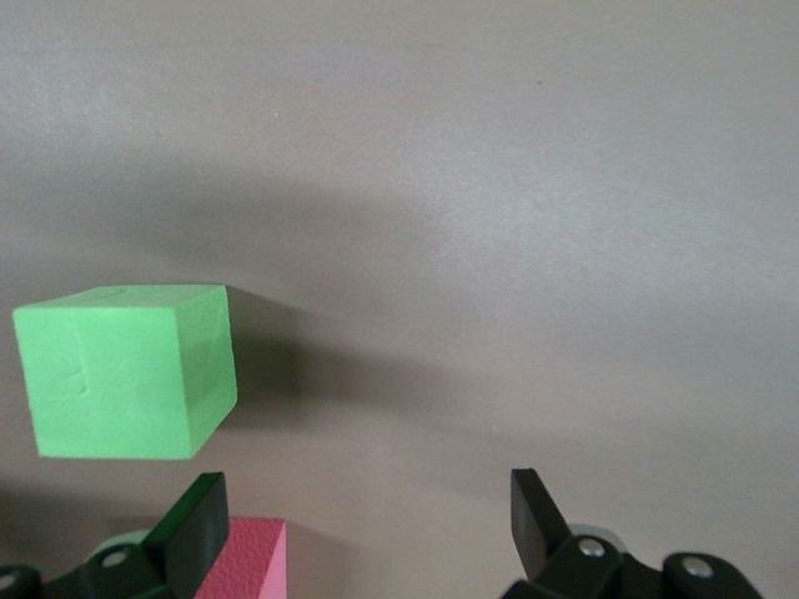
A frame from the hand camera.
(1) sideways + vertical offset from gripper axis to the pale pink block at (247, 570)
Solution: 6.0 cm left, 7.1 cm down
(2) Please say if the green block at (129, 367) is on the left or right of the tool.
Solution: left
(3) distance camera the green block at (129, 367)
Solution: roughly 17.7 cm
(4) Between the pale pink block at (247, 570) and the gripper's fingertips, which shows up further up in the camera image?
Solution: the gripper's fingertips
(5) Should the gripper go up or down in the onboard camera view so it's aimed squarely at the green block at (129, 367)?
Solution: up
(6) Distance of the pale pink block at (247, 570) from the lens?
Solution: roughly 22.1 cm
